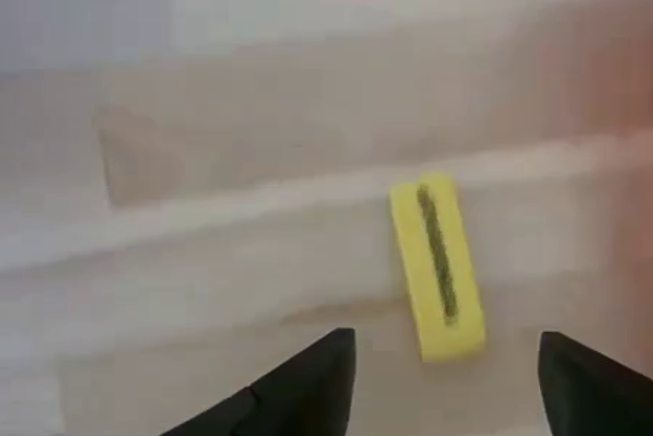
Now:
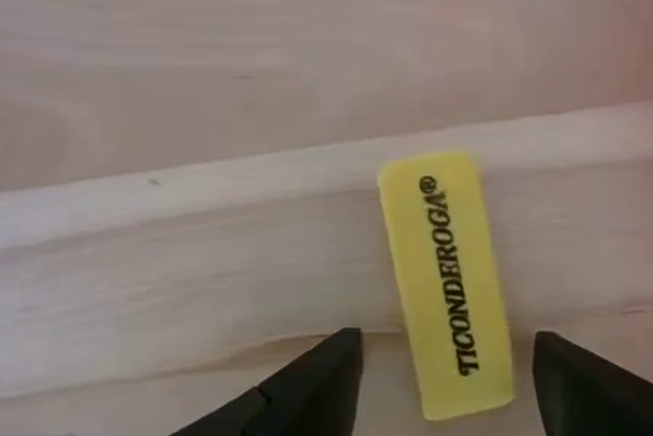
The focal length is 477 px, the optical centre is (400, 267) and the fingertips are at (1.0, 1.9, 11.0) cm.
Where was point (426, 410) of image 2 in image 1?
[423, 355]
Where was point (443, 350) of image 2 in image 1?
[435, 311]
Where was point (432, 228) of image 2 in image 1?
[425, 227]
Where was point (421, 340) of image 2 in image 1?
[419, 305]
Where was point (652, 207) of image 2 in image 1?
[572, 211]
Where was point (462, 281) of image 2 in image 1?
[447, 261]
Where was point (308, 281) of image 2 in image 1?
[340, 263]
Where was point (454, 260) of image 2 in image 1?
[441, 248]
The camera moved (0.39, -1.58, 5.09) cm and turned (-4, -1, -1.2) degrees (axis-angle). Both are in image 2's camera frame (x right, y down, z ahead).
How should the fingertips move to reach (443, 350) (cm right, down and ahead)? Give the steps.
Same point in image 1: (435, 311)
Lens distortion: small
With the camera's turn undone = (435, 311) rotated by (4, 1, 1.2) degrees = (443, 278)
Disparity in y = 278 - 350 = -72 px
Pixels from centre = 278 - 267 = 11 px
Depth = (focal length * move down - pixels from centre * move ahead) / disparity = (477 * (-1.58) - 11 * 5.09) / (-72) = (-753.66 - 55.99) / (-72) = -809.65 / (-72) = 11.2 cm
Right of the camera = (x - centre x) * depth / focal length = (443 - 400) * 11.2 / 477 = 1.0 cm
Down from the camera = (y - centre y) * depth / focal length = (350 - 267) * 11.2 / 477 = 1.9 cm
From the fingertips = (right, down, depth) - fingertips = (1.0, 1.9, 11.2) - (1.0, 1.9, 11.0) = (0.0, 0.0, 0.2) cm
Between the fingers? yes
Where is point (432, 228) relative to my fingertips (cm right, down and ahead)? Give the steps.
Same point in image 1: (425, 227)
Lens distortion: small
With the camera's turn undone = (425, 227) rotated by (4, 1, 1.2) degrees = (435, 194)
Disparity in y = 194 - 228 = -34 px
Pixels from centre = 194 - 267 = -73 px
Depth = (focal length * move down - pixels from centre * move ahead) / disparity = (477 * (-1.58) - (-73) * 5.09) / (-34) = (-753.66 - (-371.57)) / (-34) = -382.09 / (-34) = 11.2 cm
Right of the camera = (x - centre x) * depth / focal length = (432 - 400) * 11.2 / 477 = 0.8 cm
Down from the camera = (y - centre y) * depth / focal length = (228 - 267) * 11.2 / 477 = -0.9 cm
From the fingertips = (right, down, depth) - fingertips = (0.8, -0.9, 11.2) - (1.0, 1.9, 11.0) = (-0.2, -2.8, 0.2) cm
Between the fingers? no
